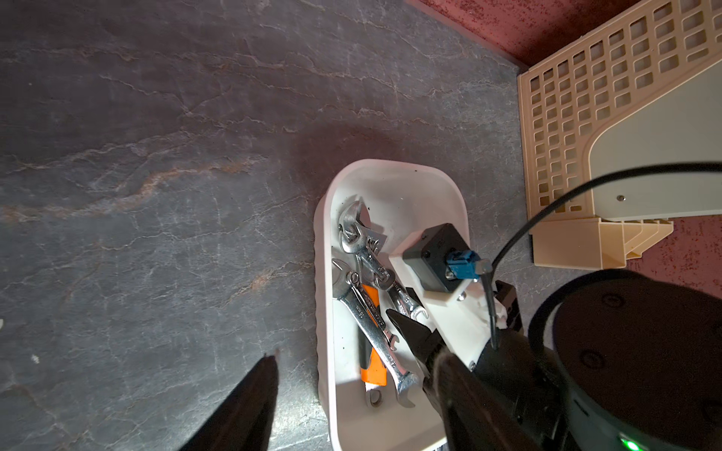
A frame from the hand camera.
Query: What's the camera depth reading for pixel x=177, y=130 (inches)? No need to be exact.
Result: 8 in
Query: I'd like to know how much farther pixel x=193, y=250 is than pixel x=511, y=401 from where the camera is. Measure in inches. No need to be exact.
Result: 2 in
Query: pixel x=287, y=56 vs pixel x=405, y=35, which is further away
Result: pixel x=405, y=35
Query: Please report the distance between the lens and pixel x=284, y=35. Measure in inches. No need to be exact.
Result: 10 in
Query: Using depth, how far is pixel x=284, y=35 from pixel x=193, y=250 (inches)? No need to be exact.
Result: 9 in
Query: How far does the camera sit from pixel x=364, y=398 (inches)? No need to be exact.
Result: 10 in
